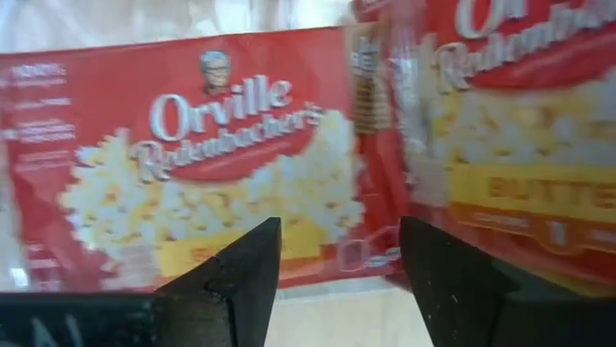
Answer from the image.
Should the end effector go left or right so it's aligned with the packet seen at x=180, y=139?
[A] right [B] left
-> B
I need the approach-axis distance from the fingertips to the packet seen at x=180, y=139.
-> 2 cm
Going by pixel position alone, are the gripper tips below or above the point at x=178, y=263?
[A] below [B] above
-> B
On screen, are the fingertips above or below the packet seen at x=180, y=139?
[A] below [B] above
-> A
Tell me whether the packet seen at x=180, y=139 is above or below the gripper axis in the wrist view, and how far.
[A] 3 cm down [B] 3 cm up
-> B
